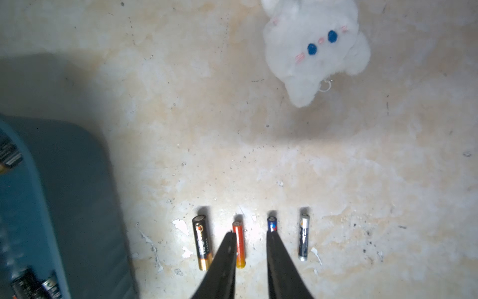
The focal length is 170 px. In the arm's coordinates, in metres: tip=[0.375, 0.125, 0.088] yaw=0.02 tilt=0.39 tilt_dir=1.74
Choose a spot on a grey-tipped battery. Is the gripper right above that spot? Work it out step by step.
Grey-tipped battery: pixel (304, 217)
Where the gripper would land: (252, 195)
Error right in the picture ≈ 0.050 m
Error up in the picture ≈ -0.017 m
Picture right, in the arm's axes = (cos(yaw), sin(yaw)) = (cos(0.02), sin(0.02)) = (1.000, 0.020)
Picture up, in the arm's axes = (-sin(yaw), cos(yaw)) = (-0.020, 1.000)
Move = error right * picture right + error up * picture up = 0.050 * (1.000, 0.020) + (-0.017) * (-0.020, 1.000) = (0.050, -0.016) m
New position = tip + move = (0.375, 0.125) + (0.050, -0.016) = (0.425, 0.109) m
Length of the move = sqrt(0.050^2 + (-0.016)^2) = 0.052 m
Lined up (within 0.02 m)? 0.052 >= 0.02, so no
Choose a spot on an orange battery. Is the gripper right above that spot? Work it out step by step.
Orange battery: pixel (236, 224)
Where the gripper would land: (252, 195)
Error right in the picture ≈ -0.016 m
Error up in the picture ≈ -0.026 m
Picture right, in the arm's axes = (cos(yaw), sin(yaw)) = (cos(0.02), sin(0.02)) = (1.000, 0.020)
Picture up, in the arm's axes = (-sin(yaw), cos(yaw)) = (-0.020, 1.000)
Move = error right * picture right + error up * picture up = -0.016 * (1.000, 0.020) + (-0.026) * (-0.020, 1.000) = (-0.015, -0.026) m
New position = tip + move = (0.375, 0.125) + (-0.015, -0.026) = (0.360, 0.099) m
Length of the move = sqrt((-0.015)^2 + (-0.026)^2) = 0.030 m
Lined up (within 0.02 m)? 0.030 >= 0.02, so no
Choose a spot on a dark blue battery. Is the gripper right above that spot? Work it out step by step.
Dark blue battery: pixel (271, 220)
Where the gripper would land: (252, 195)
Error right in the picture ≈ 0.019 m
Error up in the picture ≈ -0.020 m
Picture right, in the arm's axes = (cos(yaw), sin(yaw)) = (cos(0.02), sin(0.02)) = (1.000, 0.020)
Picture up, in the arm's axes = (-sin(yaw), cos(yaw)) = (-0.020, 1.000)
Move = error right * picture right + error up * picture up = 0.019 * (1.000, 0.020) + (-0.020) * (-0.020, 1.000) = (0.019, -0.020) m
New position = tip + move = (0.375, 0.125) + (0.019, -0.020) = (0.394, 0.105) m
Length of the move = sqrt(0.019^2 + (-0.020)^2) = 0.028 m
Lined up (within 0.02 m)? 0.028 >= 0.02, so no
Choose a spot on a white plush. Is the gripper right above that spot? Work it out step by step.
White plush: pixel (301, 24)
Where the gripper would land: (252, 195)
Error right in the picture ≈ 0.032 m
Error up in the picture ≈ 0.128 m
Picture right, in the arm's axes = (cos(yaw), sin(yaw)) = (cos(0.02), sin(0.02)) = (1.000, 0.020)
Picture up, in the arm's axes = (-sin(yaw), cos(yaw)) = (-0.020, 1.000)
Move = error right * picture right + error up * picture up = 0.032 * (1.000, 0.020) + 0.128 * (-0.020, 1.000) = (0.029, 0.129) m
New position = tip + move = (0.375, 0.125) + (0.029, 0.129) = (0.404, 0.254) m
Length of the move = sqrt(0.029^2 + 0.129^2) = 0.132 m
Lined up (within 0.02 m)? 0.132 >= 0.02, so no
